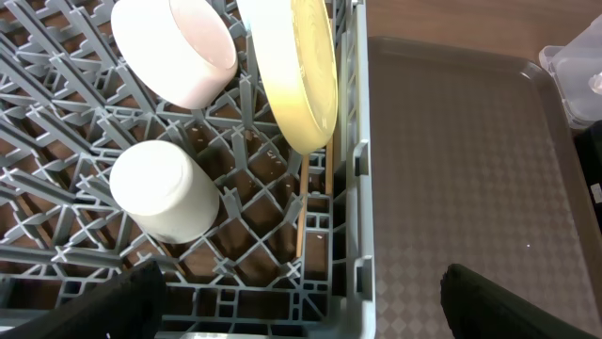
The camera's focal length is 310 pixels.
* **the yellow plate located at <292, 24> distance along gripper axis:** 15.7 cm.
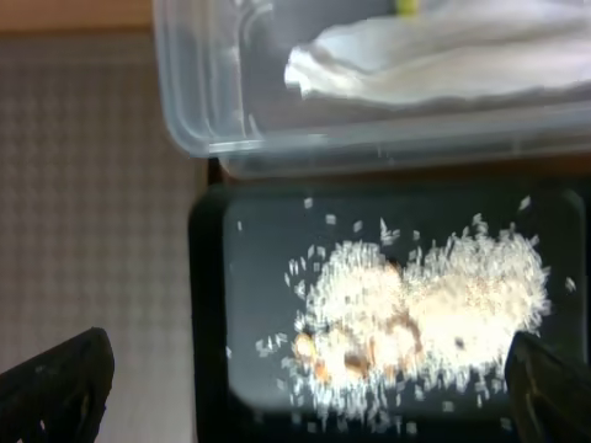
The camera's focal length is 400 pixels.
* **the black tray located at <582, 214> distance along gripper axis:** 17.2 cm.
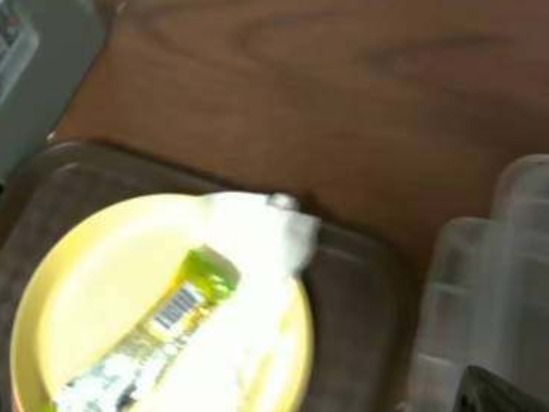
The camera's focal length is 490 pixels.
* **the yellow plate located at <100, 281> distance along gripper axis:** 21.6 cm.
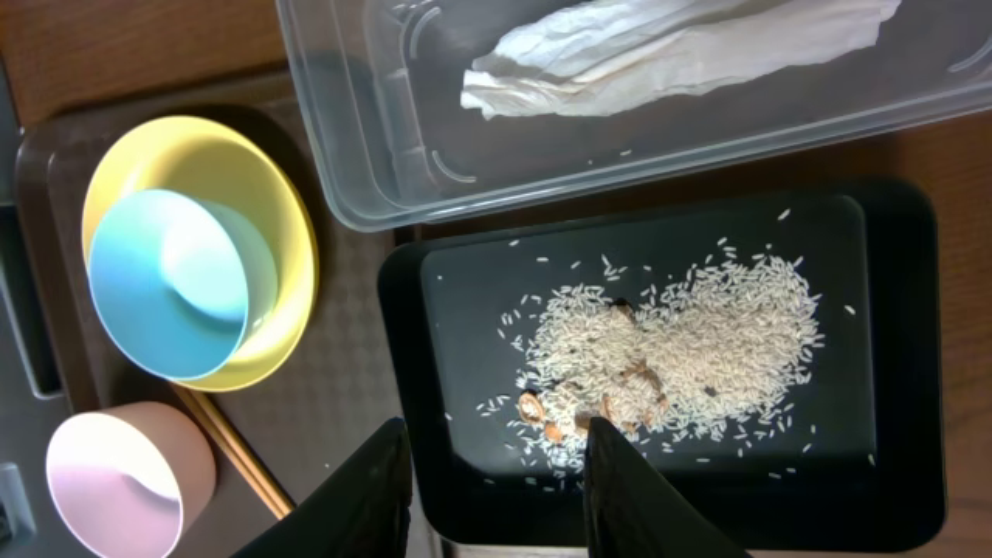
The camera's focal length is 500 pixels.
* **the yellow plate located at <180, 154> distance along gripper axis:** 27.1 cm.
